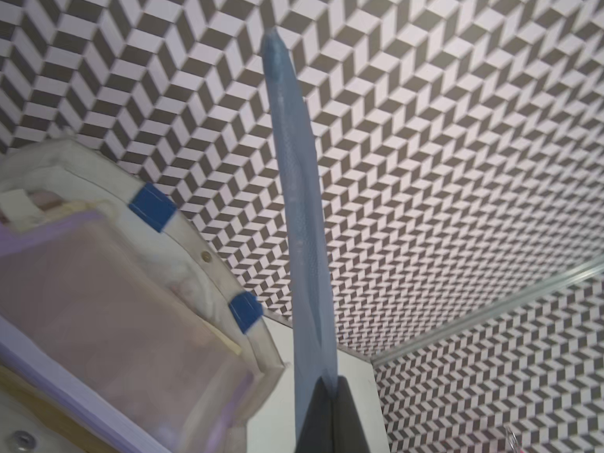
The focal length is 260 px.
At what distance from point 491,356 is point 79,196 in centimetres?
95.0

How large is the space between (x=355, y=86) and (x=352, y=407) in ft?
1.174

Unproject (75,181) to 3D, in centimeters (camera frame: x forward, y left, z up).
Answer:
(25.7, 21.7, 4.0)

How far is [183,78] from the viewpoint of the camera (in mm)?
333

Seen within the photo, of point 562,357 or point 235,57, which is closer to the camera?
point 235,57

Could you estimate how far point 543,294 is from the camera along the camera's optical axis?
2.278ft

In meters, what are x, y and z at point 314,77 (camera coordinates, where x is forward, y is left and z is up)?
(0.339, -0.017, 0.178)

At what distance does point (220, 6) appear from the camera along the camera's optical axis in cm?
28.9

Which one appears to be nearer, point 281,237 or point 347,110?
point 347,110

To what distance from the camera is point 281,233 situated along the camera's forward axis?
51.1 cm

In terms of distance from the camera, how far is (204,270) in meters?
0.311

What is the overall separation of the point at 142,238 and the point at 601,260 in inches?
38.79

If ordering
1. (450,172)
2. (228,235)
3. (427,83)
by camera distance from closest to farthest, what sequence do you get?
(427,83) → (450,172) → (228,235)

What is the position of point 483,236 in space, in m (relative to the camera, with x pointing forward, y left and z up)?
(0.557, -0.393, -0.021)

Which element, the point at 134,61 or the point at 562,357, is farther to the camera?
the point at 562,357

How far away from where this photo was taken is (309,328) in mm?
97

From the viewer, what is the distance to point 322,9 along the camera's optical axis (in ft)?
0.966

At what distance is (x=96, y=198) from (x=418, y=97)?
405mm

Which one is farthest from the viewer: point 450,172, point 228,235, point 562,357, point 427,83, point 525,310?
point 525,310

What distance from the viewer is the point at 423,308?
0.727 metres

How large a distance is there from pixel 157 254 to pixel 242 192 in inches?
7.16

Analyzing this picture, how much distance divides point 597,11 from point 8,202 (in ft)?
2.113

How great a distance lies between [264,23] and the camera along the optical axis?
0.302 meters
